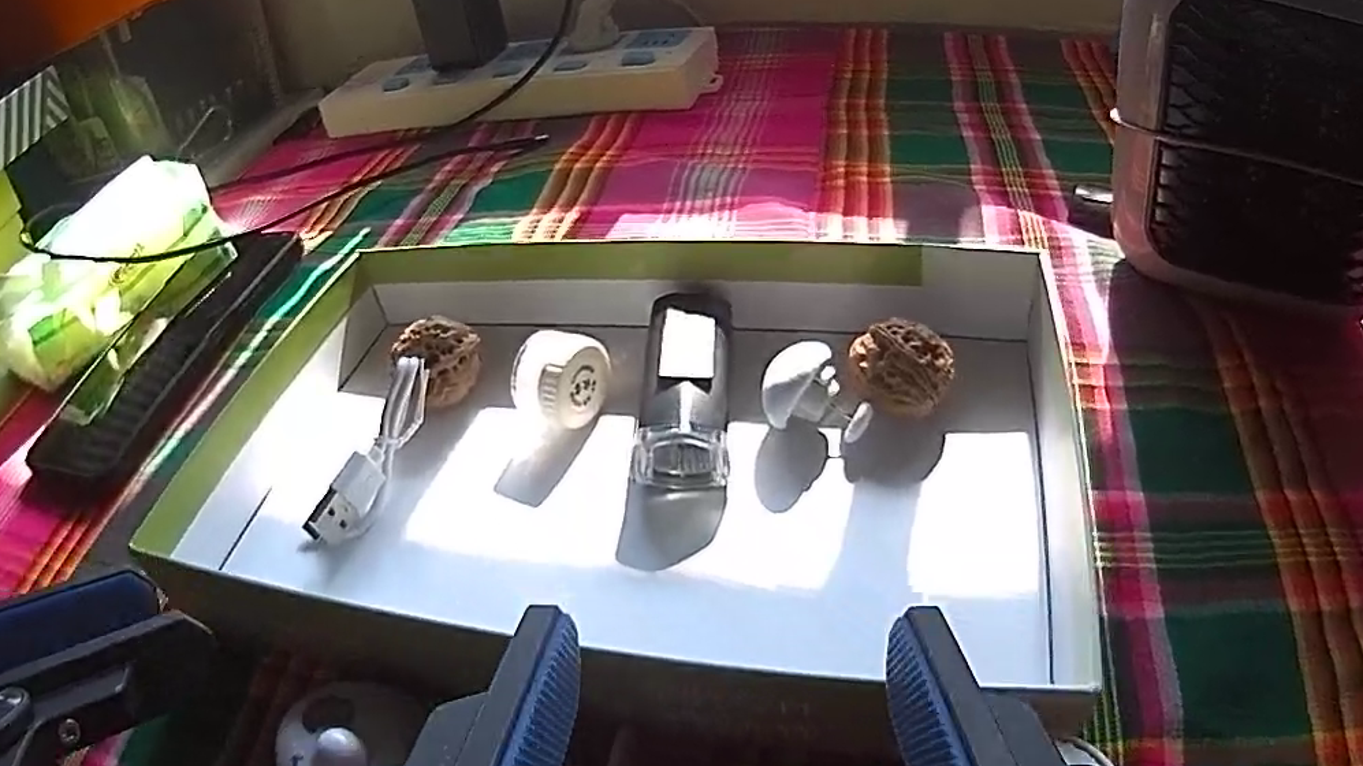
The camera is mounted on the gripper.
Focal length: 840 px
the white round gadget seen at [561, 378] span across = 2.9 cm.
